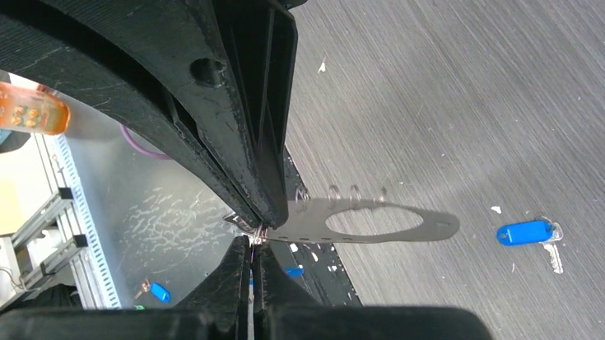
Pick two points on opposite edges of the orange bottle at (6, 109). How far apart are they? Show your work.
Real span ≈ 8.7 cm
Edge pixels: (2, 128), (12, 85)
Span in pixels = sqrt((12 - 2)^2 + (128 - 85)^2) = 44 px
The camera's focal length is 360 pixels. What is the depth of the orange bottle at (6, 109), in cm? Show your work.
Depth = focal length * real span / span in pixels = 360 * 8.7 / 44 = 71.2 cm
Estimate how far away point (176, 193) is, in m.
0.631
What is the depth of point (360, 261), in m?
0.470
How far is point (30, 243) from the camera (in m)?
0.882
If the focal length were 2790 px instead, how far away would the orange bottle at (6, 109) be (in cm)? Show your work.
Depth = focal length * real span / span in pixels = 2790 * 8.7 / 44 = 551.7 cm
